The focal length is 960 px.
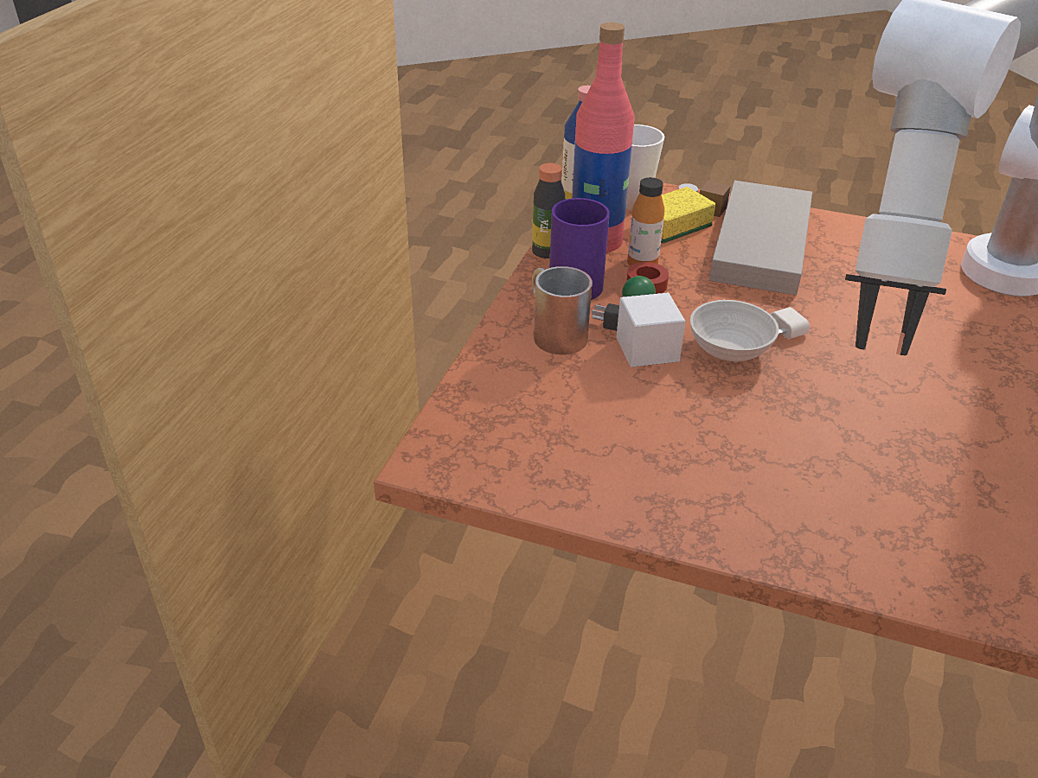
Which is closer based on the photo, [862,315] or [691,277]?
[862,315]

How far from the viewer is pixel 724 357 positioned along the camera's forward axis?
1.13m

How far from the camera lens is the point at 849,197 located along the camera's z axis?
3241mm

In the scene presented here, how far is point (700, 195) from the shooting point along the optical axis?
1.40 meters

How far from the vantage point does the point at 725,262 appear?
1269mm

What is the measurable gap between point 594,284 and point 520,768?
0.87 meters

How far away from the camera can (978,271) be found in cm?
128.5

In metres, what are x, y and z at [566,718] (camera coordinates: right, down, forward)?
(0.083, 0.581, 1.690)

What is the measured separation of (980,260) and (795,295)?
0.839 feet

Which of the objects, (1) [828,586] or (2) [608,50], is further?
(2) [608,50]

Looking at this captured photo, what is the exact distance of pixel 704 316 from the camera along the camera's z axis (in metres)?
1.19

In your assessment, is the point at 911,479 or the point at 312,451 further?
the point at 312,451

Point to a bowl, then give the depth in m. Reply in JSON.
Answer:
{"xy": [733, 329], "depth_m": 1.192}

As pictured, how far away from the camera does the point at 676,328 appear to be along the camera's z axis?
43.98 inches

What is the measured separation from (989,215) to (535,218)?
242.5 centimetres

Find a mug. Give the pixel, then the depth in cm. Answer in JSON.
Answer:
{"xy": [561, 313], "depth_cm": 112.1}

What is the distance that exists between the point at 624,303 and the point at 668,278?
0.15 m

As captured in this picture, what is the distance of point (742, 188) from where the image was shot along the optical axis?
4.703 ft

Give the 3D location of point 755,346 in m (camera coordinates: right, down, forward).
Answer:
(0.288, -0.052, 1.168)
